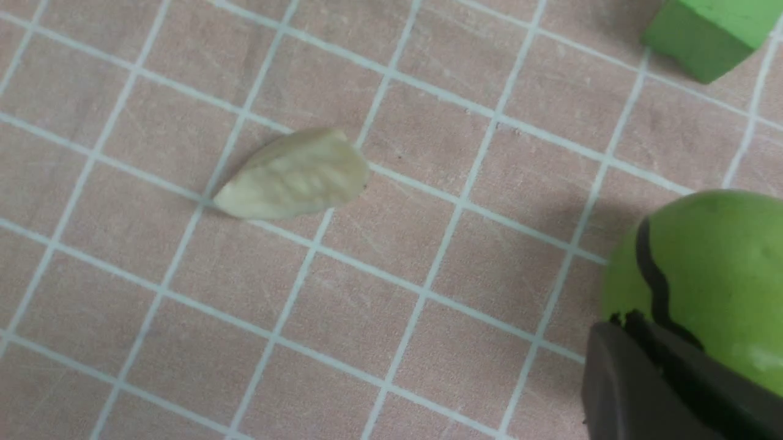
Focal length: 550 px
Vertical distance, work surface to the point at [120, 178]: 0.0 cm
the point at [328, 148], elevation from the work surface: 2.9 cm
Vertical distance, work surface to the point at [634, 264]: 4.8 cm
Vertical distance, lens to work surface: 22.1 cm
